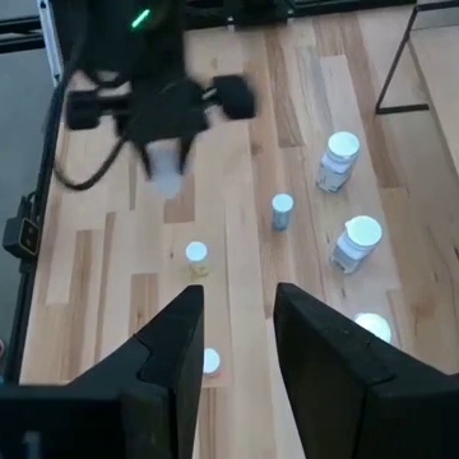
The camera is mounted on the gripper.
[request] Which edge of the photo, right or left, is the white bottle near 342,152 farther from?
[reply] Left.
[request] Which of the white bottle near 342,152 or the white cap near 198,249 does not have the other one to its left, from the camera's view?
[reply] The white cap.
